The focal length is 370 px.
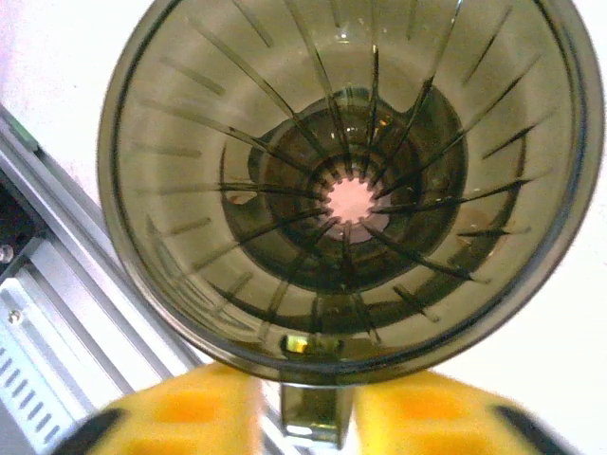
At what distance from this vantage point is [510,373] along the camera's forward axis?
210 millimetres

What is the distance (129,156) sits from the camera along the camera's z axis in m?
0.092

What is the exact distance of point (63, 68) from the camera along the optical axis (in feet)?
1.005

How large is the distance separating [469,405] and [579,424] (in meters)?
0.198

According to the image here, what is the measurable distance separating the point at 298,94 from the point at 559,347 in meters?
0.201

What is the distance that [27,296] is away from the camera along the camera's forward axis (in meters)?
0.290

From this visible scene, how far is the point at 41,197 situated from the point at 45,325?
0.332 ft

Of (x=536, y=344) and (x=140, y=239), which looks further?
(x=536, y=344)

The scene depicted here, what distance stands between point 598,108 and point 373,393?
0.066 m

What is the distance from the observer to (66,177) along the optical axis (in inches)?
11.57

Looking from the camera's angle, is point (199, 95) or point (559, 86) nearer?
point (559, 86)

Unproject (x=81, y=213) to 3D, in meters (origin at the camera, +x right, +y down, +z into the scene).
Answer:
(-0.169, -0.012, 0.287)

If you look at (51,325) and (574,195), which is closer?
(574,195)

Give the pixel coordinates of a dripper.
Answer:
(351, 190)

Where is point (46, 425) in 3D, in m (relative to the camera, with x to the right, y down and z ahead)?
(-0.187, 0.146, 0.274)

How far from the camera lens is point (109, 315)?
0.271m

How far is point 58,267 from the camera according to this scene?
0.286 metres

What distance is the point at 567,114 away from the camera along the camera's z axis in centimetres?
7.0
